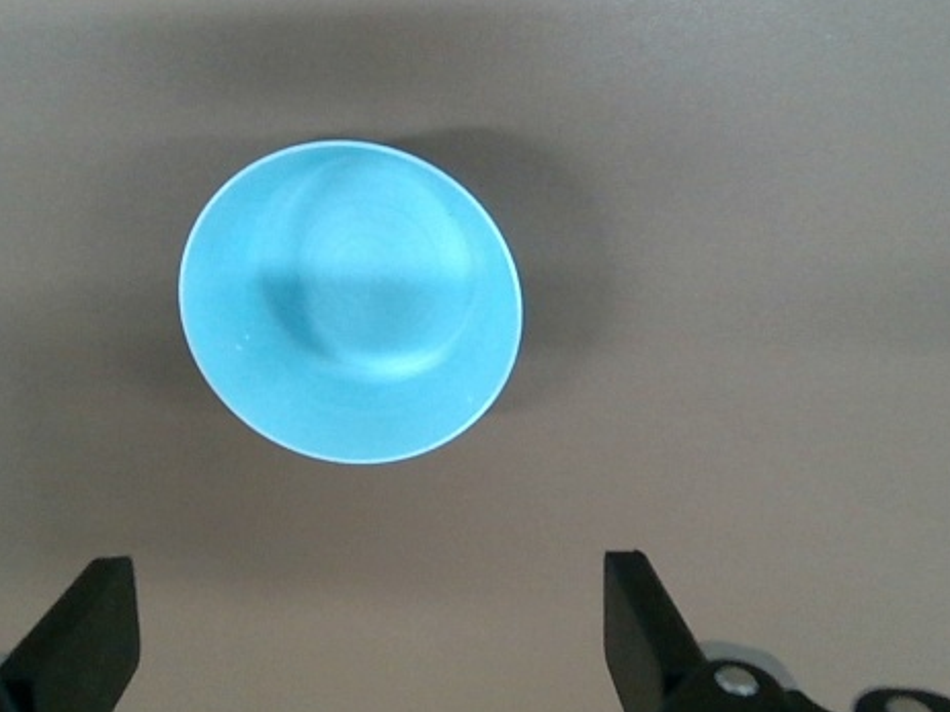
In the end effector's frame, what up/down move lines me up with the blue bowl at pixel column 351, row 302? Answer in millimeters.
It's 32 mm up.
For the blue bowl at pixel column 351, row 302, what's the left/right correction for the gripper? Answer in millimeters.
It's 17 mm to the left.
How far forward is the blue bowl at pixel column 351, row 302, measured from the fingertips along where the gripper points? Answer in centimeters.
The blue bowl at pixel column 351, row 302: 16.4 cm.
